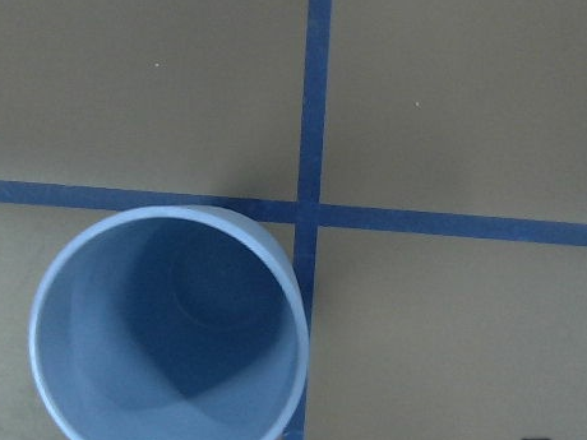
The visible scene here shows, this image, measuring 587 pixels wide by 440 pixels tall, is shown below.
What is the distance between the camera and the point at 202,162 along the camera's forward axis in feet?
0.85

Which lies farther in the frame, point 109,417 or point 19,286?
point 19,286

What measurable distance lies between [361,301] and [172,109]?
11.8cm

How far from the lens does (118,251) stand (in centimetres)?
20.4

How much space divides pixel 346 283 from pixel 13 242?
15.1cm

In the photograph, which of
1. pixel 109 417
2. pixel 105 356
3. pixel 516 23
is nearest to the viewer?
pixel 109 417

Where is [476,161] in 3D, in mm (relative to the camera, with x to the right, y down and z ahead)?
(79, -25, 256)

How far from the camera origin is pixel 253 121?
0.26 meters

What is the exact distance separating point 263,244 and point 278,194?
10.0 centimetres

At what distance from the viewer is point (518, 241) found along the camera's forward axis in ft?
0.85

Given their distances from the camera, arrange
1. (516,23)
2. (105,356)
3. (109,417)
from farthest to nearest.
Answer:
(516,23) → (105,356) → (109,417)

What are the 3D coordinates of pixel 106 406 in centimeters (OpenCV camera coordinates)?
(-5.8, 5.8, 18.3)

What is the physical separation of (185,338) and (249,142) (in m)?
0.09

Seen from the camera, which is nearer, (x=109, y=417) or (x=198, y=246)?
(x=109, y=417)

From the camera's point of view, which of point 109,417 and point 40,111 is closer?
point 109,417

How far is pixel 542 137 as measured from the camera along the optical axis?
25.4cm

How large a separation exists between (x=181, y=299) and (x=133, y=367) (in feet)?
0.19

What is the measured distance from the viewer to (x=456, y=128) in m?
0.26

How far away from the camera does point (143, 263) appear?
24.0 centimetres

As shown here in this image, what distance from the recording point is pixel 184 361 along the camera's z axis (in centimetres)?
23.5

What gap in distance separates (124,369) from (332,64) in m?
0.15

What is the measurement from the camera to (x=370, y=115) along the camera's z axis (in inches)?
10.08

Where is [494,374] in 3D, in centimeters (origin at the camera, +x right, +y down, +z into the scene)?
(9.0, 6.9, 26.5)
